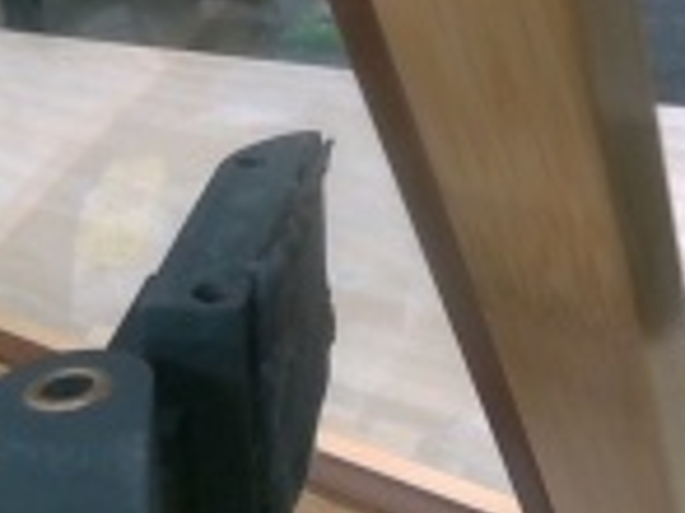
What's the camera depth reading for pixel (533, 496)?
A. 14 centimetres B. 6 centimetres
Answer:
A
What's the camera depth reading for pixel (463, 11)?
A. 5 centimetres B. 7 centimetres C. 11 centimetres D. 3 centimetres
Answer:
B
What's the camera depth reading for pixel (566, 286)?
A. 52 centimetres B. 9 centimetres C. 29 centimetres D. 16 centimetres
Answer:
B
What's the camera depth reading for pixel (212, 235)?
A. 8 centimetres B. 5 centimetres
Answer:
A
